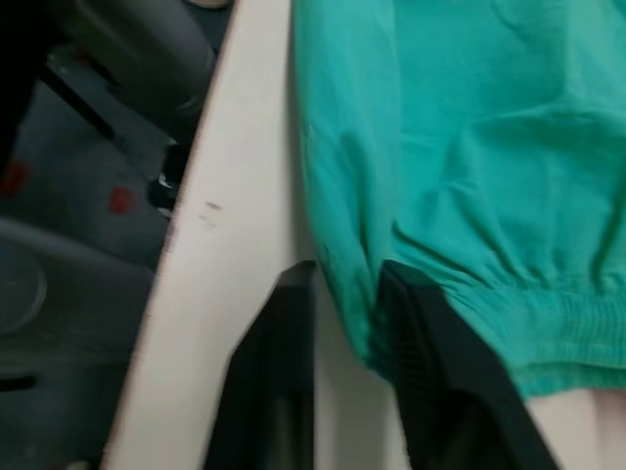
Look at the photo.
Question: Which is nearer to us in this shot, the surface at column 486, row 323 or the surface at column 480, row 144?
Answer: The surface at column 486, row 323.

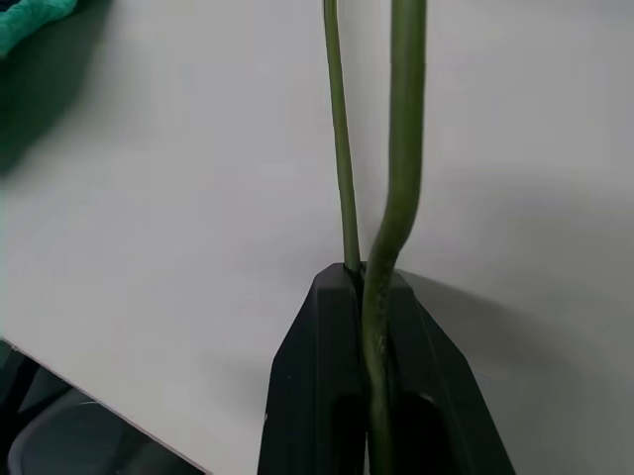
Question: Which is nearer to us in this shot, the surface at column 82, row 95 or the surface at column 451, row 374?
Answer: The surface at column 451, row 374.

